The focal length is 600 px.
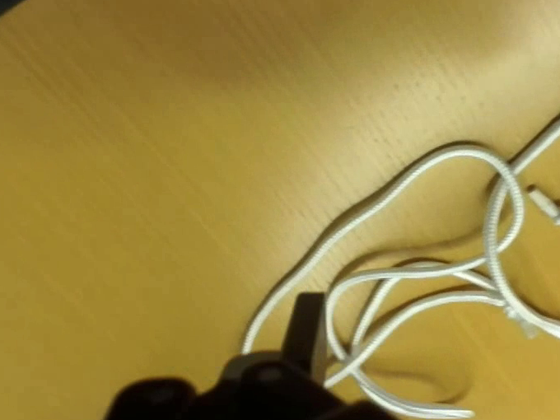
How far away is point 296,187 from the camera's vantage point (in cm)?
34.4

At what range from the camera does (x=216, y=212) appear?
1.178 ft

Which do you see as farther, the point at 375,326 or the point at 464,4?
the point at 375,326

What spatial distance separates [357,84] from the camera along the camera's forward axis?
0.31 meters

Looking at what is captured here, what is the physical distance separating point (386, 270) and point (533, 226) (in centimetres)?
8.8

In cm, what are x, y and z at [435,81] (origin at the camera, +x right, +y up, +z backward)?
(8.0, 6.6, -30.5)

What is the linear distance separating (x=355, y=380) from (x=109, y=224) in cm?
18.3

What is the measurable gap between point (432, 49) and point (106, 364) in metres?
0.29

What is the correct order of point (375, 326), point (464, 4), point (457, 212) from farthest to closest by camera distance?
point (375, 326)
point (457, 212)
point (464, 4)

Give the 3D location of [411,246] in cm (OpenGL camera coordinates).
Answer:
(7.7, -2.1, -34.7)

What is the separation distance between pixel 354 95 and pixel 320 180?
0.05 m

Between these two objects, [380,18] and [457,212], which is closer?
[380,18]

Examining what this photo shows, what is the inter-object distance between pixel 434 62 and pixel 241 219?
14.1cm

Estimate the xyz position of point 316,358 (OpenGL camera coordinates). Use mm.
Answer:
(8, -32, -128)

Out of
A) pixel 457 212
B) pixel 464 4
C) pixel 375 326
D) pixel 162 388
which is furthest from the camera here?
pixel 375 326

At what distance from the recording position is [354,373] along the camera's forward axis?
390 millimetres

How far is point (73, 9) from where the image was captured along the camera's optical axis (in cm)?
32.6

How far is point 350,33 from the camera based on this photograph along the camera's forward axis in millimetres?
302

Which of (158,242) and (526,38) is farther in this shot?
(158,242)

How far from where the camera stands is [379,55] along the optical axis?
0.30 meters

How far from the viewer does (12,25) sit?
336 mm

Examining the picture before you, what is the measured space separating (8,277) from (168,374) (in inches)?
4.58

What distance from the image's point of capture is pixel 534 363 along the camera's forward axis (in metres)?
0.37
